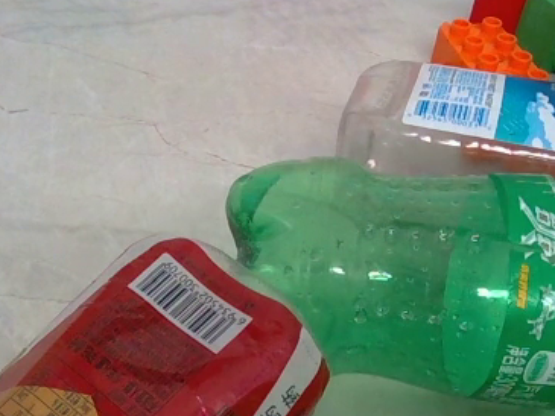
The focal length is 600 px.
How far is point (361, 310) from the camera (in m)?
0.144
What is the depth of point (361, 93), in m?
0.200
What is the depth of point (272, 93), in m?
0.283
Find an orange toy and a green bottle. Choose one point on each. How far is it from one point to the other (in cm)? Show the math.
Orange toy: pixel (482, 46), depth ~ 27.4 cm
Green bottle: pixel (529, 290), depth ~ 13.5 cm
Offset in the image plane ~ 12.0 cm
Depth offset = 27.4 - 13.5 = 13.9 cm
Total distance = sqrt(offset in the image plane**2 + depth offset**2) = sqrt(12.0**2 + 13.9**2) = 18.4 cm
